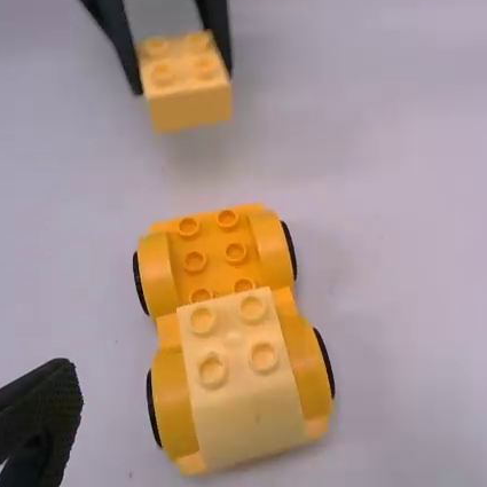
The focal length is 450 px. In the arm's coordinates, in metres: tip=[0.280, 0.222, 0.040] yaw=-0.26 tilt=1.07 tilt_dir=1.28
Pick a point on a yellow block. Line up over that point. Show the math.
Yellow block: at (245, 400)
Spot straight below the gripper: (286, 428)
Error right in the picture ≈ -0.012 m
Error up in the picture ≈ 0.006 m
Picture right, in the arm's axes = (cos(yaw), sin(yaw)) = (cos(-0.26), sin(-0.26)) = (0.966, -0.257)
Picture up, in the arm's axes = (-sin(yaw), cos(yaw)) = (0.257, 0.966)
Move = error right · picture right + error up · picture up = -0.012 · (0.966, -0.257) + 0.006 · (0.257, 0.966) = (-0.010, 0.009) m
Goal = tip + move = (0.280, 0.222) + (-0.010, 0.009) = (0.270, 0.231) m
Distance to move = √((-0.010)² + 0.009²) = 0.013 m
Already lined up (within 0.02 m)? 0.013 < 0.02, so yes
